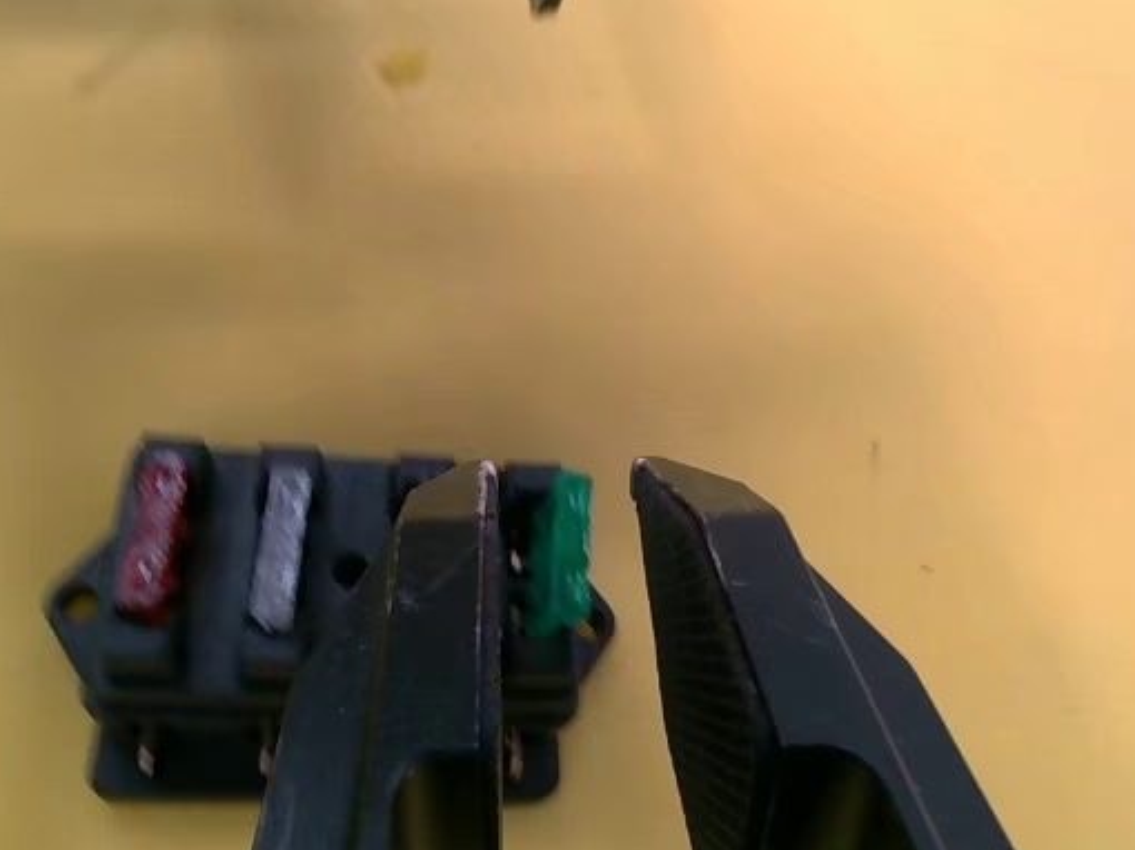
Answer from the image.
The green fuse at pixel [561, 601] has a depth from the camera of 107 mm.
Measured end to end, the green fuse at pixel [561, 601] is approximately 20 mm.
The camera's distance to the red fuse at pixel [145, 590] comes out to 103 mm.
